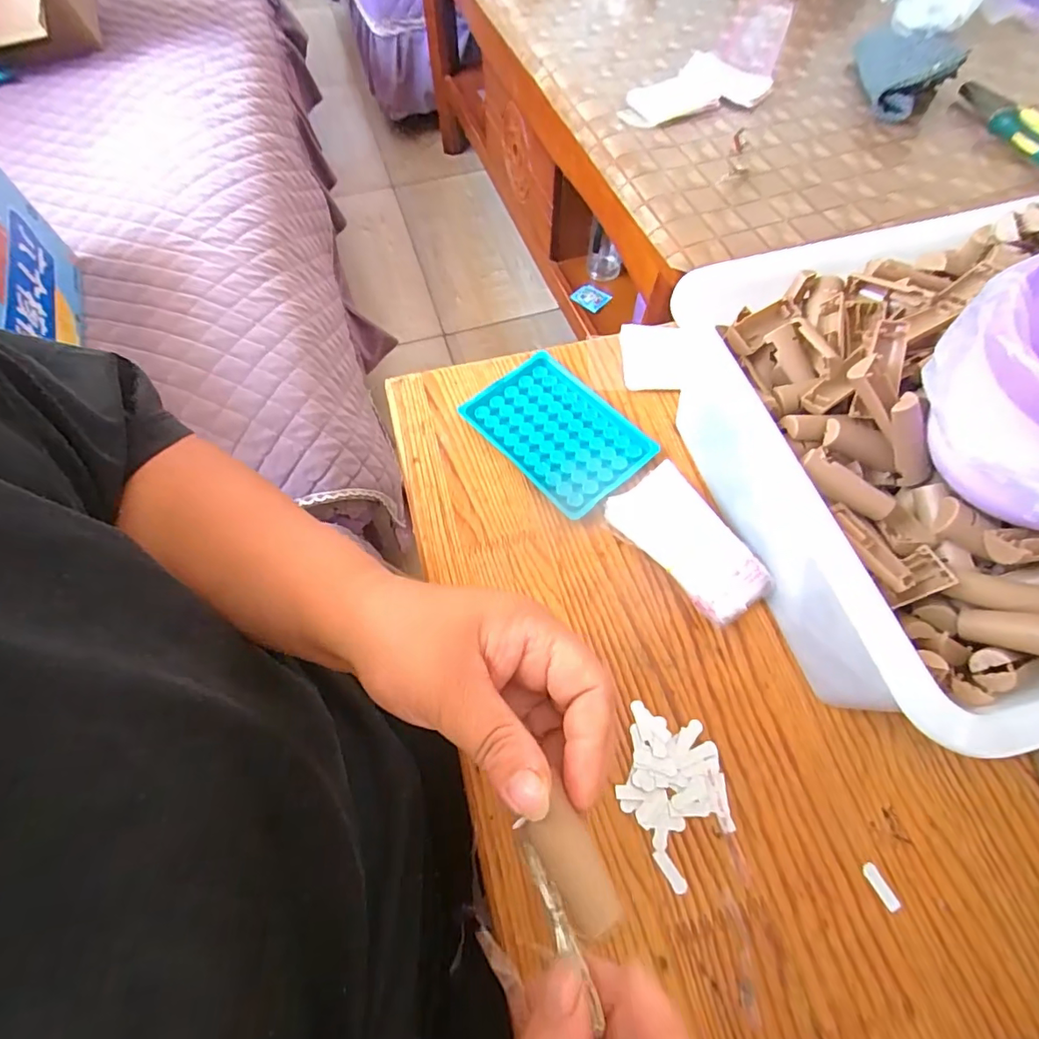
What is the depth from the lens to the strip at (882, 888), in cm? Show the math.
Opposite edges: (864, 863), (898, 912)
Actual span parallel to the image plane ~ 3.2 cm
Apparent span = sqrt((898 - 864)**2 + (912 - 863)**2) = 60 px
Focal length ~ 510 px
Distance = focal length * actual span / apparent span = 510 * 3.2 / 60 = 27.2 cm
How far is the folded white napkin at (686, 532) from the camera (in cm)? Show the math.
Opposite edges: (632, 486), (745, 611)
Actual span parallel to the image plane ~ 11.4 cm
Apparent span = sqrt((745 - 632)**2 + (611 - 486)**2) = 169 px
Distance = focal length * actual span / apparent span = 510 * 11.4 / 169 = 34.4 cm
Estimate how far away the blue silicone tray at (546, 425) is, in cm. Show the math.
Opposite edges: (504, 375), (620, 487)
Actual span parallel to the image plane ~ 12.5 cm
Apparent span = sqrt((620 - 504)**2 + (487 - 375)**2) = 161 px
Distance = focal length * actual span / apparent span = 510 * 12.5 / 161 = 39.6 cm
